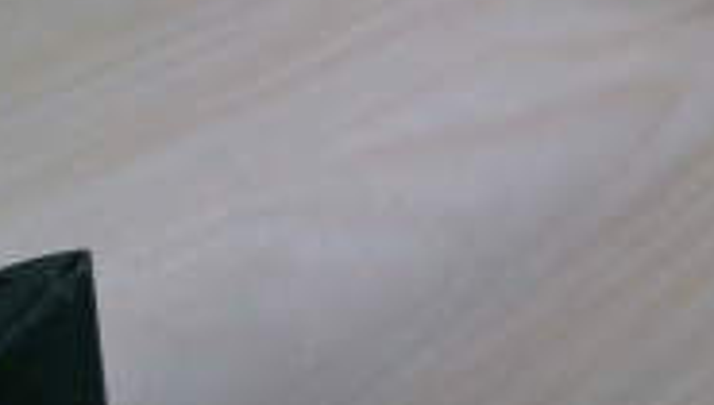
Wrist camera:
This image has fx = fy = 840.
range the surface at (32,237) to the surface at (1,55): 1.8 in
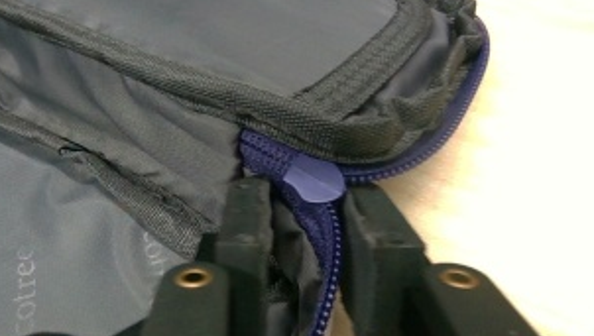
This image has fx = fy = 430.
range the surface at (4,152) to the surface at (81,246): 2.2 in
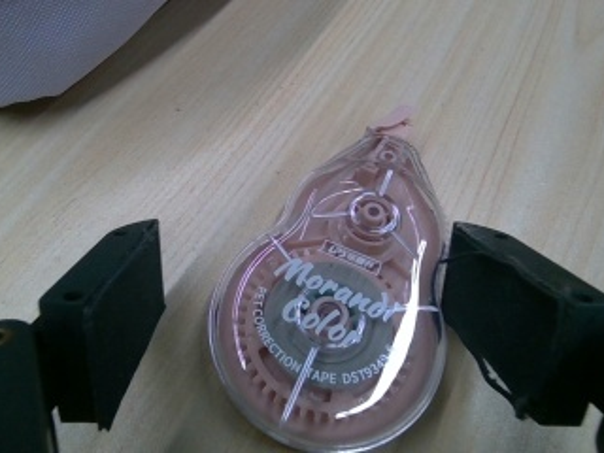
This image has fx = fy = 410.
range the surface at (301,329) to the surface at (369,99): 3.6 in
